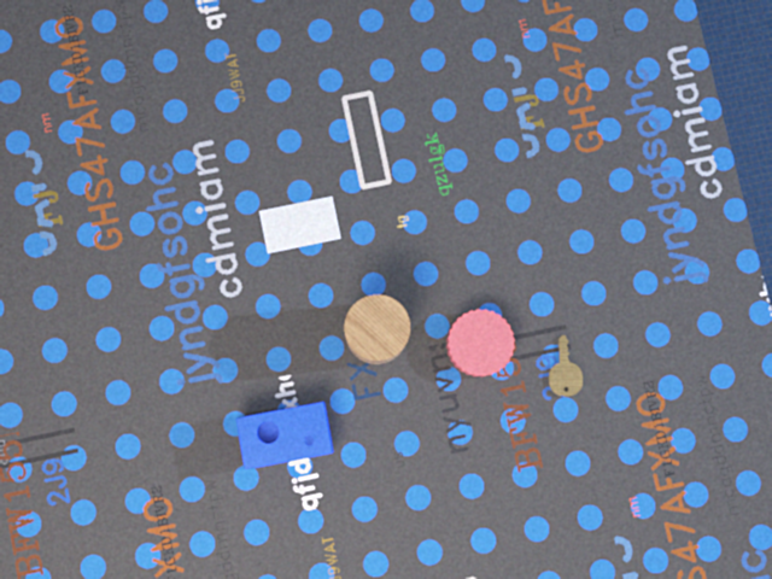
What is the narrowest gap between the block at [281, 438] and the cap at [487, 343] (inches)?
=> 4.0 in
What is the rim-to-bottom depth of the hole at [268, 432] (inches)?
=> 0.4 in
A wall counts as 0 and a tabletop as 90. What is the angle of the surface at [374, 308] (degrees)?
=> 90 deg
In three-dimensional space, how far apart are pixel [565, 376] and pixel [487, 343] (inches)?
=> 2.7 in
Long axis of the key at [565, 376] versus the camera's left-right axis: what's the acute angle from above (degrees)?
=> 89 deg
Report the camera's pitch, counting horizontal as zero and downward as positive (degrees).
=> 83 deg
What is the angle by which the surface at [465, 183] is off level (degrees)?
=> 0 deg
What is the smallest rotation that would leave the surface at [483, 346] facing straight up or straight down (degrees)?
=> 0 deg
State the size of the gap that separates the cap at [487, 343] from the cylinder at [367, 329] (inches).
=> 1.2 in
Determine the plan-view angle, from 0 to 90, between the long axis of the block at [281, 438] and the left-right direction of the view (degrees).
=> 11 deg
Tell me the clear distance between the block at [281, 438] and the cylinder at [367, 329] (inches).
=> 1.7 in
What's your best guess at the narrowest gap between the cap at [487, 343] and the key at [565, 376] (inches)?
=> 1.3 in
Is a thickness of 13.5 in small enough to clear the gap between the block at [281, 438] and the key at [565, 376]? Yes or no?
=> No
